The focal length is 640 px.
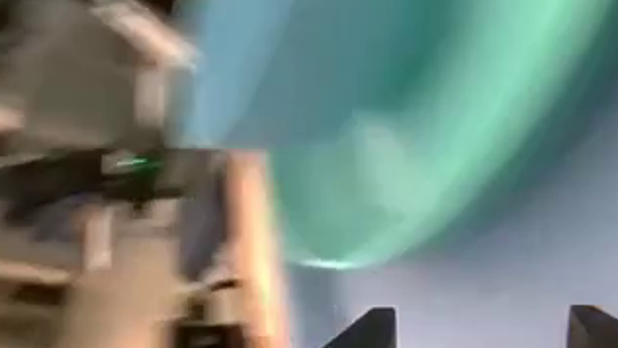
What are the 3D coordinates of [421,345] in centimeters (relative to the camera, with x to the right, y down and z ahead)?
(3.9, 6.0, 21.3)

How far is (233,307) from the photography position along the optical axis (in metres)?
0.39

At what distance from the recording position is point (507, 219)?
0.608ft

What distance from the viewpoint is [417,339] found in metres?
0.22

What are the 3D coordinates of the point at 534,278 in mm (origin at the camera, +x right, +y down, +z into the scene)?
(64, 29, 169)

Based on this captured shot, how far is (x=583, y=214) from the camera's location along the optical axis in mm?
157

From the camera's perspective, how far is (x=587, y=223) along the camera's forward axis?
6.11 inches

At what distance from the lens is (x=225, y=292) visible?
40.2 cm

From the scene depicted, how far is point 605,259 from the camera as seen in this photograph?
0.15 metres

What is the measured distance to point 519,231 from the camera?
0.588 feet

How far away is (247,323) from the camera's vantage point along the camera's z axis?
1.227 ft

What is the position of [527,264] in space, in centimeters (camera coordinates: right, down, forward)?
(6.3, 2.6, 17.3)
